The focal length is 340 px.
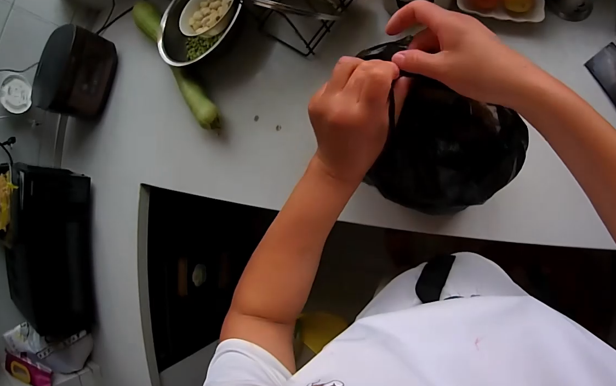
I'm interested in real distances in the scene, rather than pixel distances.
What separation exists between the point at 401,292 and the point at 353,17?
52.9cm

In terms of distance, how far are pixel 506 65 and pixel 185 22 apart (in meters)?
0.768

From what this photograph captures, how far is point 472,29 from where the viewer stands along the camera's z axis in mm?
218

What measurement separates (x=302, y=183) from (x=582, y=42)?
0.603 meters

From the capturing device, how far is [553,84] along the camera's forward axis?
19.4 cm

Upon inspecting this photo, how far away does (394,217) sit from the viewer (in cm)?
54.8

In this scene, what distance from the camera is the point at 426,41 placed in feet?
0.899

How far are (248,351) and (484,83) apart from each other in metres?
0.317

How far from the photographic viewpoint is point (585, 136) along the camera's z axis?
188 mm

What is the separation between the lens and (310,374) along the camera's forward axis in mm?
281

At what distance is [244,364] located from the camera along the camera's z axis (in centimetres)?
29.0

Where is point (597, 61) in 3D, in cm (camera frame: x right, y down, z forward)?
(53.6, -25.9, 43.1)

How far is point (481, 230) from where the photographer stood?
1.591 ft

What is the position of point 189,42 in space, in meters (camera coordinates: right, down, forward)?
(-0.330, -0.369, 0.775)

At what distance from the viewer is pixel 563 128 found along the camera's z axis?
200 millimetres

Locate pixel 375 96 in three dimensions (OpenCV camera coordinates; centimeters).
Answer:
(5.2, -7.6, 25.4)
